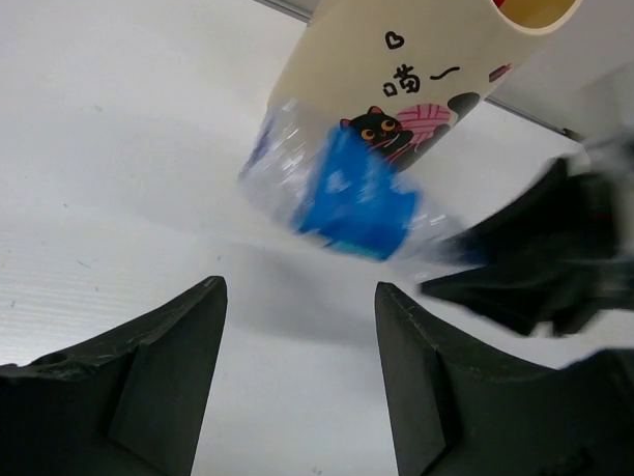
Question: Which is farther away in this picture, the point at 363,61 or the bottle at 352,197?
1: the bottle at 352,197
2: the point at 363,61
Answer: 2

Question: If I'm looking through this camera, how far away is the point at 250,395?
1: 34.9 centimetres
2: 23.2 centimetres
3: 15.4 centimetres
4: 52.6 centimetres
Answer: 1

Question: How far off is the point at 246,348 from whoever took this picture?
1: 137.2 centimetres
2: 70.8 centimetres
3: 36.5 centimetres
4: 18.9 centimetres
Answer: 3

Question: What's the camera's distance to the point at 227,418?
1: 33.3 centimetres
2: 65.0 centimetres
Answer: 1

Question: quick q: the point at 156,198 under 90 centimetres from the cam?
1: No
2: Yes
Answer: 2

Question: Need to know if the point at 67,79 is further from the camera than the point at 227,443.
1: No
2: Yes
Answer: 2

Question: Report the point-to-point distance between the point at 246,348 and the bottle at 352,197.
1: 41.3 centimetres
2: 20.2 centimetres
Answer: 2

